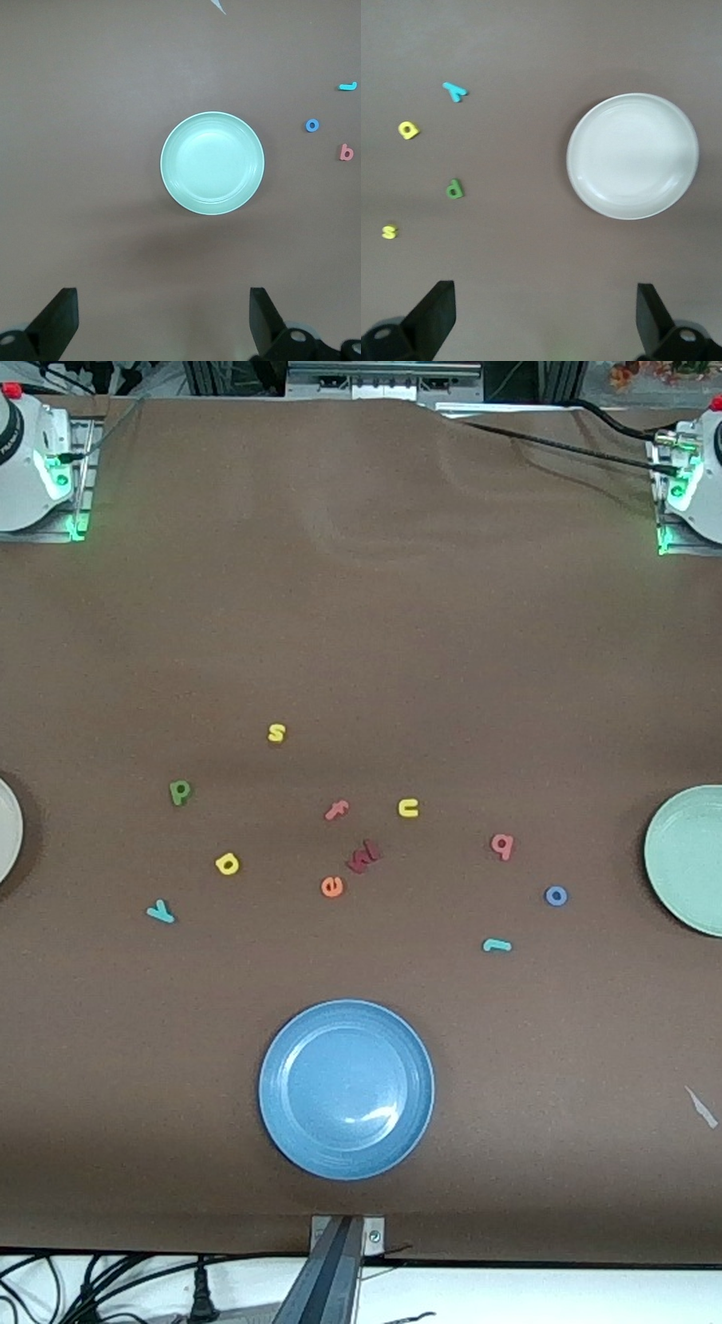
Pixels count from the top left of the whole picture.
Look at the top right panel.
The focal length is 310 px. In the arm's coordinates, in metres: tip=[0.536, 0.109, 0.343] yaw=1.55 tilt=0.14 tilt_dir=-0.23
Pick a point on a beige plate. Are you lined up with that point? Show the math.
Beige plate: at (633, 156)
Where the gripper would land: (566, 162)
Offset right in the image ≈ 0.106 m
Offset up in the image ≈ 0.005 m
Image right, in the arm's axes = (cos(yaw), sin(yaw)) = (cos(1.55), sin(1.55)) = (0.021, 1.000)
Image up, in the arm's axes = (-sin(yaw), cos(yaw)) = (-1.000, 0.021)
Move = offset right · image right + offset up · image up = 0.106 · (0.021, 1.000) + 0.005 · (-1.000, 0.021) = (-0.003, 0.106) m
New position = tip + move = (0.536, 0.109) + (-0.003, 0.106) = (0.533, 0.215) m
Distance to move = √((-0.003)² + 0.106²) = 0.106 m
Lined up (within 0.02 m)? 0.106 ≥ 0.02, so no
